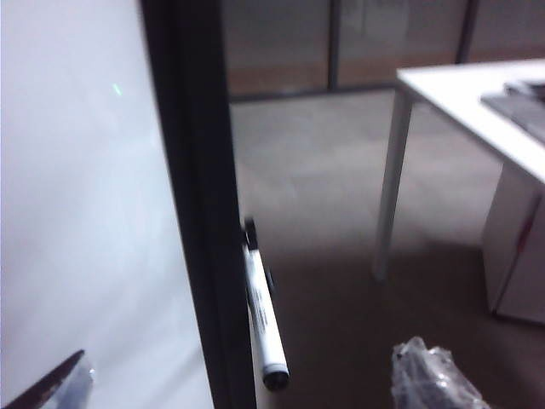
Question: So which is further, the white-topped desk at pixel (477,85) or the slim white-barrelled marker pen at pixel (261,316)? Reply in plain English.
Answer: the white-topped desk

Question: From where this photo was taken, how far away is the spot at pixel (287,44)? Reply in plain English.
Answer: The spot at pixel (287,44) sits about 2.89 m away.

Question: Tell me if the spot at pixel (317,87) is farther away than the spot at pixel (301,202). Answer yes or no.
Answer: yes

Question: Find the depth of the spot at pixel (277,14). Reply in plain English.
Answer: 2.76 m from the camera.

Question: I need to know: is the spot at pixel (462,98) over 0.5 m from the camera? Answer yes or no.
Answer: yes

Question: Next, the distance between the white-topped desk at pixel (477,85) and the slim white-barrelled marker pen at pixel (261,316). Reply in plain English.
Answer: Approximately 0.92 m.

